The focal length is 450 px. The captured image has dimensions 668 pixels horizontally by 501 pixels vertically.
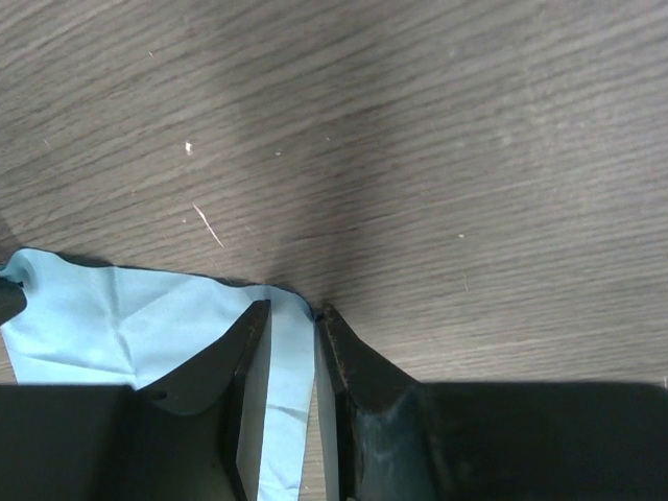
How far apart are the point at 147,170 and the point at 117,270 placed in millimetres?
42

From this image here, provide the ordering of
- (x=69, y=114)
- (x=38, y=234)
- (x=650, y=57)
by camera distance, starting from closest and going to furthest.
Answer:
(x=650, y=57)
(x=69, y=114)
(x=38, y=234)

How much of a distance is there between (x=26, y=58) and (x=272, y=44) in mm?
72

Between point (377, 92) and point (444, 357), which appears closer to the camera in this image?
point (377, 92)

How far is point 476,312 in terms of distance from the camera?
142mm

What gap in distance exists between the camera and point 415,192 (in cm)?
12.5

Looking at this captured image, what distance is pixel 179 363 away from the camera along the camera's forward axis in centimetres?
17.1

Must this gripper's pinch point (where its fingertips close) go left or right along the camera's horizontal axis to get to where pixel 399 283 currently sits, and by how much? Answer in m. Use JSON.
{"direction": "right", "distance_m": 0.035}

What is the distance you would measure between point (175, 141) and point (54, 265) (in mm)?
72

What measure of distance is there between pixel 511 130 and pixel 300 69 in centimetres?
5.4

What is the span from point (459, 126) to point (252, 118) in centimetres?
5.4

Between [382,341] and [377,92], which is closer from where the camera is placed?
[377,92]

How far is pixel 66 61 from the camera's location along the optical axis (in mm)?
119

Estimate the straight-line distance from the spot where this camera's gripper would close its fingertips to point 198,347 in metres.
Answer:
0.043

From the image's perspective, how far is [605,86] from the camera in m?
0.107

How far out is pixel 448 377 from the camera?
157 mm

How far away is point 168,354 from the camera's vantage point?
17.0 cm

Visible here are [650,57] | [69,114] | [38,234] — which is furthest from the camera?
[38,234]

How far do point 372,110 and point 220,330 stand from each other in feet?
0.306

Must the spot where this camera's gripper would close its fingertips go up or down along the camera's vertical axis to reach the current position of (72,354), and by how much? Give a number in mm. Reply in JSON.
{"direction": "down", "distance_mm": 23}

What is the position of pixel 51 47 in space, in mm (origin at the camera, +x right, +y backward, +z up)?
(-77, -117, 56)

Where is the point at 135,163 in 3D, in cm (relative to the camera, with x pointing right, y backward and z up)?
(-6.0, -13.2, 2.6)

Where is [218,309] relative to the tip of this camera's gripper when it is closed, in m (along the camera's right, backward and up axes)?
(-0.026, -0.007, -0.001)

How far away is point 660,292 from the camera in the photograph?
0.428ft

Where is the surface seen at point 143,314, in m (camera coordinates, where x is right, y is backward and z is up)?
(-0.071, -0.162, -0.024)

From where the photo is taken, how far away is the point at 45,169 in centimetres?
13.7

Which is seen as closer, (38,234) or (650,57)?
(650,57)
